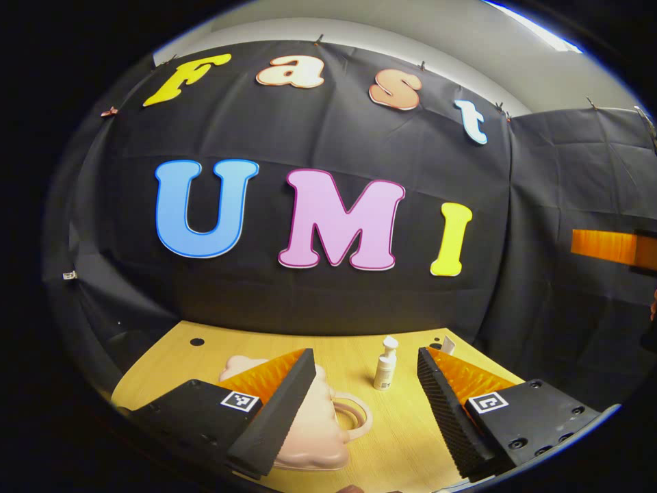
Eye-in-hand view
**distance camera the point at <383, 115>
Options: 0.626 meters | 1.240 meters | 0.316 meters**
0.626 meters

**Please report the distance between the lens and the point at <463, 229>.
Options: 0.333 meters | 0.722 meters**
0.722 meters

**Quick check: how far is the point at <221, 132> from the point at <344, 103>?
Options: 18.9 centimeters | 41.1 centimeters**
41.1 centimeters

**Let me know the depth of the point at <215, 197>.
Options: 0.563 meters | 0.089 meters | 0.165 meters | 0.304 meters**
0.563 meters

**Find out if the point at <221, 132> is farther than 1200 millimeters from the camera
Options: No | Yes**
No

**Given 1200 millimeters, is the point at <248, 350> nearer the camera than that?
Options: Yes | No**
Yes

